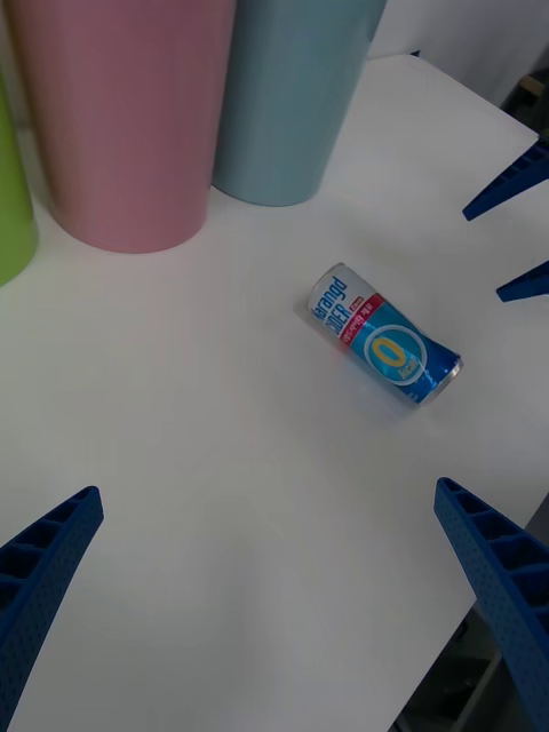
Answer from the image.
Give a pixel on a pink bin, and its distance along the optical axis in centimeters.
120,116, 29 cm
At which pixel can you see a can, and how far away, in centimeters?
383,349, 35 cm
